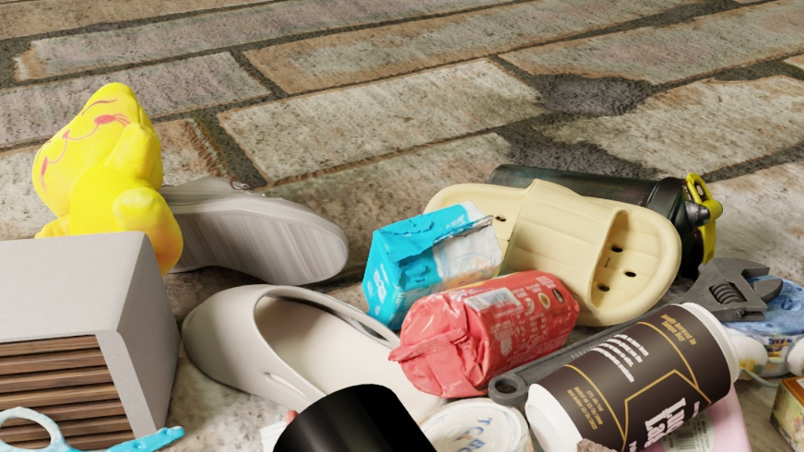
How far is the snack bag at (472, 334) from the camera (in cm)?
63.5
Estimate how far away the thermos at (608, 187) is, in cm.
79.7
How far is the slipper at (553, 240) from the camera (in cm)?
73.5
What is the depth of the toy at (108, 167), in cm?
70.6
